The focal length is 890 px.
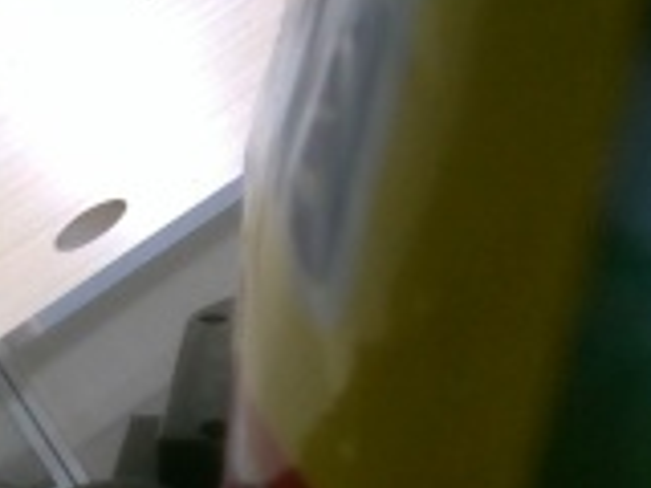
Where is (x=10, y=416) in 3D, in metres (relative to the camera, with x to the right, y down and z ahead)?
(-0.563, 0.308, 1.526)

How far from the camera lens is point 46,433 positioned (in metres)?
1.52

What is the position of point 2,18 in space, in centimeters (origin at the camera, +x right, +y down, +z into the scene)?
(-11.4, -7.9, 31.0)

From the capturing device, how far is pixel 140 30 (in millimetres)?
378

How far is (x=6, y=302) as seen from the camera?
1.832 feet

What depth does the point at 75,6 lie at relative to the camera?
333 mm

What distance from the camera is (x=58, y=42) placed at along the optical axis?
34.7 centimetres

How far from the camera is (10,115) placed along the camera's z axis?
14.52 inches

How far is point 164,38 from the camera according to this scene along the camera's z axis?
0.40 meters

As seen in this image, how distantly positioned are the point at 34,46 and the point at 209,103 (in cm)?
16.2

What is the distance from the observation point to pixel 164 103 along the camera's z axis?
1.498 ft

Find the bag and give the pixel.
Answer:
[469, 327]
